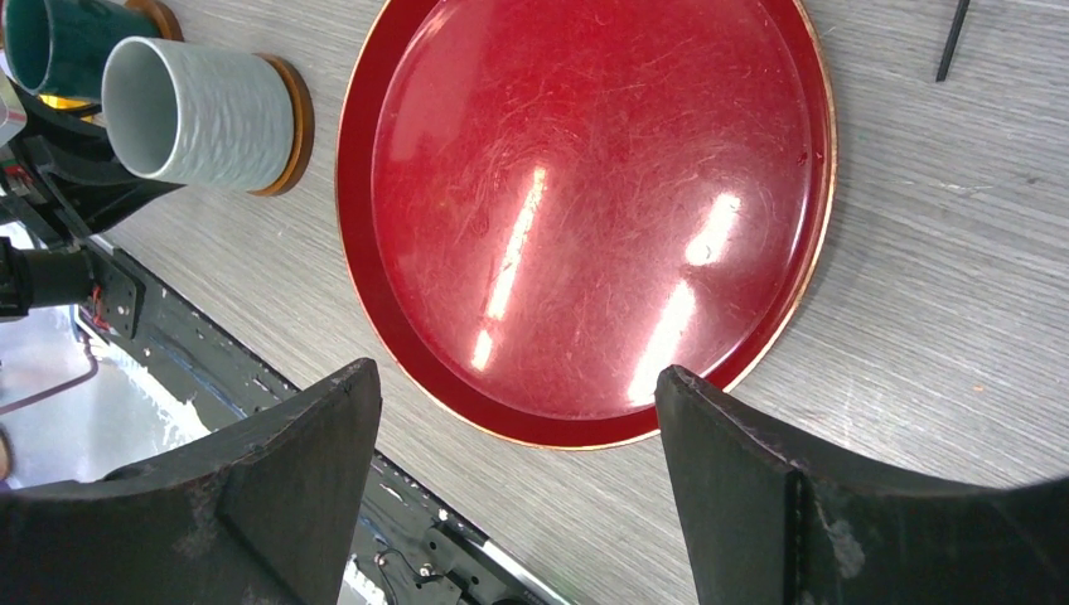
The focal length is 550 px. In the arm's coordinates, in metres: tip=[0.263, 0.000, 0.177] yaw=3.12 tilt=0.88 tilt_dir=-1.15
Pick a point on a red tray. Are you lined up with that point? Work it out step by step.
Red tray: pixel (591, 188)
Going straight down, the gripper lands at: (664, 314)
Gap right in the image ~ -0.044 m
Gap up in the image ~ 0.070 m
Image right, in the arm's axes = (cos(yaw), sin(yaw)) = (cos(3.12), sin(3.12)) = (-1.000, 0.022)
Image up, in the arm's axes = (-sin(yaw), cos(yaw)) = (-0.022, -1.000)
Move = gap right * image right + gap up * image up = -0.044 * (-1.000, 0.022) + 0.070 * (-0.022, -1.000) = (0.042, -0.071) m
Target = tip + move = (0.263, 0.000) + (0.042, -0.071) = (0.305, -0.071) m
Distance to move = sqrt(0.042**2 + (-0.071)**2) = 0.082 m
Lined up (within 0.02 m)? 0.082 >= 0.02, so no
